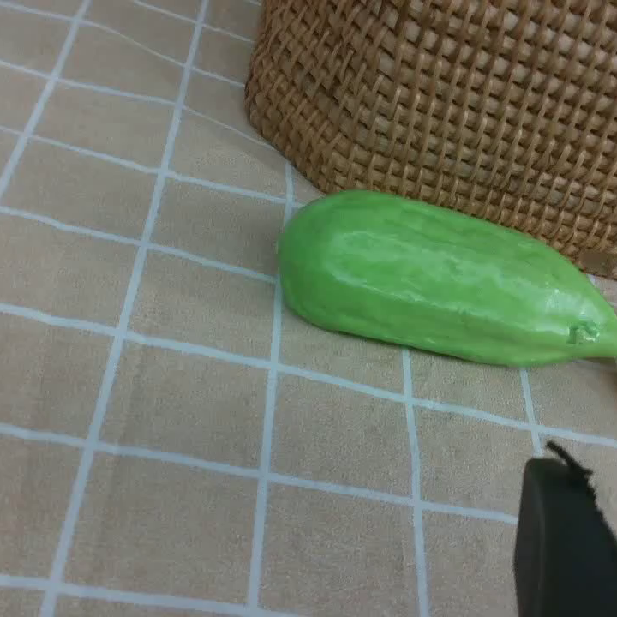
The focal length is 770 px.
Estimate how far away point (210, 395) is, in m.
0.23
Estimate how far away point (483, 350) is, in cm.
26.1
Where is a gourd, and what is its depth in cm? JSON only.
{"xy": [410, 275], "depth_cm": 24.1}
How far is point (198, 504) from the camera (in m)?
0.21
